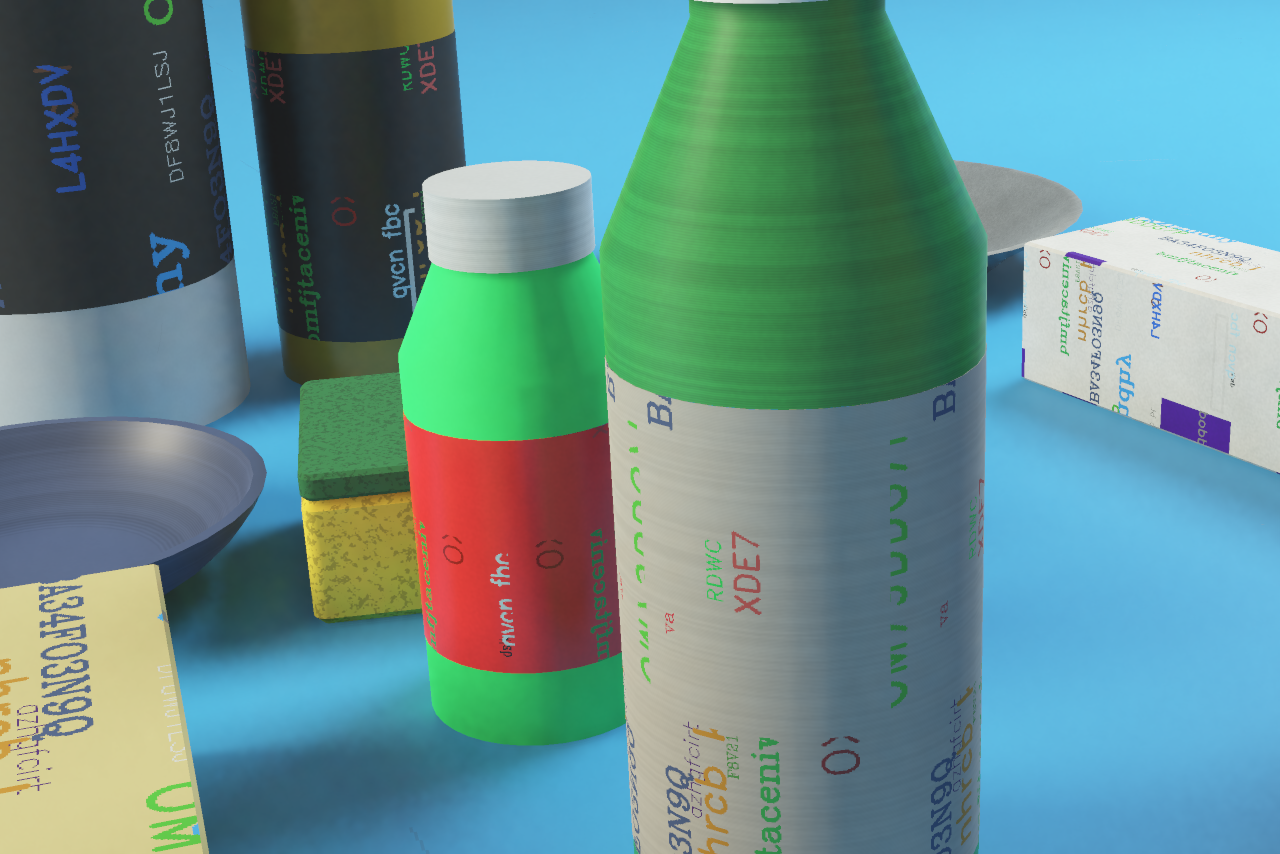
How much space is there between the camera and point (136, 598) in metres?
0.329

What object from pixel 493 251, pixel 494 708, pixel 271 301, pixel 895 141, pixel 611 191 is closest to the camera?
pixel 895 141

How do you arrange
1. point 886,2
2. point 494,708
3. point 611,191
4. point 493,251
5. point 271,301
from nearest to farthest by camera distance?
point 493,251 < point 494,708 < point 271,301 < point 611,191 < point 886,2

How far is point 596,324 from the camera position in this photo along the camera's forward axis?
336 millimetres

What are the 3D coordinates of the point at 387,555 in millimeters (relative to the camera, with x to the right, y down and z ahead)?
(-53, 27, 401)

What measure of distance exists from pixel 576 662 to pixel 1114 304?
210 millimetres

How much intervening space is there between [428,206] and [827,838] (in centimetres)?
13.3

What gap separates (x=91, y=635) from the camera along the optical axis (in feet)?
1.036

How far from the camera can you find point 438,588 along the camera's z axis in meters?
0.351

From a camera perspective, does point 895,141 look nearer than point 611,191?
Yes

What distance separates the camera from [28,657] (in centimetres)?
30.9

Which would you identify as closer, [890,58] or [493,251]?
[890,58]

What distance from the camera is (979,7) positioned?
3.878 ft

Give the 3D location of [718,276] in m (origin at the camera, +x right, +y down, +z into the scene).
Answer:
(0.010, -0.019, 0.243)

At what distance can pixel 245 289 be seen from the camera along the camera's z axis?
0.657 meters

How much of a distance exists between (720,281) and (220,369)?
12.42 inches

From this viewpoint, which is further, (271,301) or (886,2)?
(886,2)

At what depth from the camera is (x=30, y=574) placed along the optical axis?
429 millimetres

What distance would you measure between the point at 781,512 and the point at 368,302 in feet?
1.009

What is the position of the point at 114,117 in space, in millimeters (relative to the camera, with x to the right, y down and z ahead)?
(-134, -79, 488)

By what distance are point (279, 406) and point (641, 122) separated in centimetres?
39.5

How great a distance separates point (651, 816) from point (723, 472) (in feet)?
0.200

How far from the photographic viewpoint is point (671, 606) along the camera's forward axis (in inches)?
10.39
